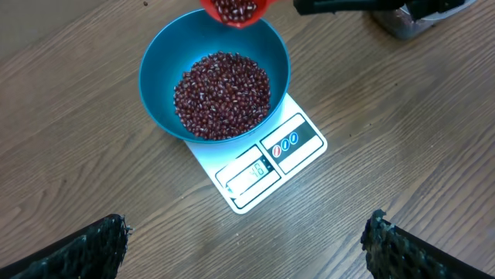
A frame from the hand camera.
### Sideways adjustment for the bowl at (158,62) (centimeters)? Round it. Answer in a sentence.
The left/right gap between the gripper fingers and the bowl at (158,62) measures 11 cm to the left.

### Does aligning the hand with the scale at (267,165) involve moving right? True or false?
True.

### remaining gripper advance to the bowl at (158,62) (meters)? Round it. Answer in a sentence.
Projected onto the approach axis, the distance from the fingertips to the bowl at (158,62) comes to 0.24 m.

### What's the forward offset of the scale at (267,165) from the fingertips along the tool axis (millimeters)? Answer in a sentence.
The forward offset of the scale at (267,165) from the gripper's fingertips along the tool axis is 209 mm.

